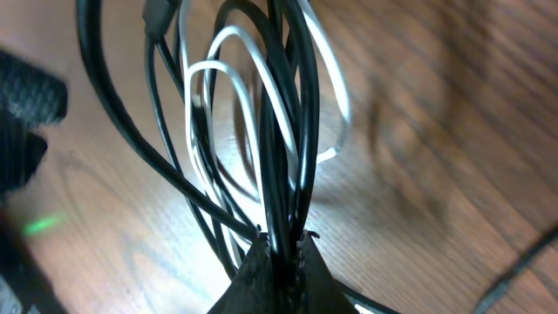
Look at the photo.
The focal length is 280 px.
sensor-to-point <209, 98> distance: 20 cm
nearer to lens (point <77, 242> / point <382, 203>): Point <382, 203>
larger camera distance point <550, 141> or point <323, 257>: Point <323, 257>
